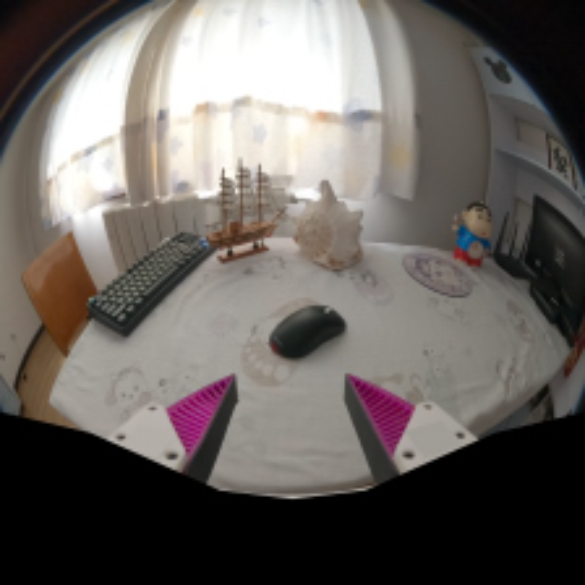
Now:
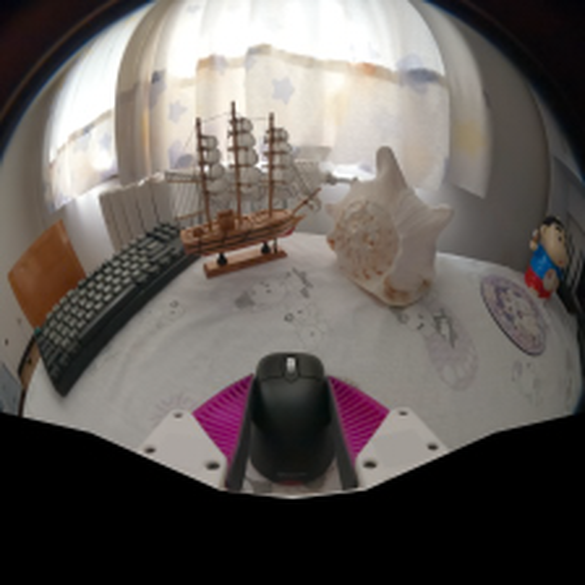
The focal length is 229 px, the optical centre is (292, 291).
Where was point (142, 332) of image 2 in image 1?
[187, 291]
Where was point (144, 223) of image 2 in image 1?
[147, 237]
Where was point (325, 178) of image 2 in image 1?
[289, 199]
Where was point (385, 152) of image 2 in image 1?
[324, 183]
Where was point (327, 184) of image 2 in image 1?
[291, 203]
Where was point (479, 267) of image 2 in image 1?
[405, 249]
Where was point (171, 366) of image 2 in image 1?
[213, 303]
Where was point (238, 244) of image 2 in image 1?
[242, 241]
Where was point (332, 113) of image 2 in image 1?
[294, 150]
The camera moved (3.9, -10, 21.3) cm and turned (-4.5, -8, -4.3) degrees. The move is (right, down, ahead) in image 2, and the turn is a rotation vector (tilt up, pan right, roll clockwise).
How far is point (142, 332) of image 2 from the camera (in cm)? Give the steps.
Same point in image 1: (187, 291)
Lens distortion: too large to triangulate
Depth by eye ≈ 23.7 cm
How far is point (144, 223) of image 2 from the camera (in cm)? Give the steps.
Same point in image 1: (147, 237)
Lens distortion: too large to triangulate
Depth by eye ≈ 65.0 cm
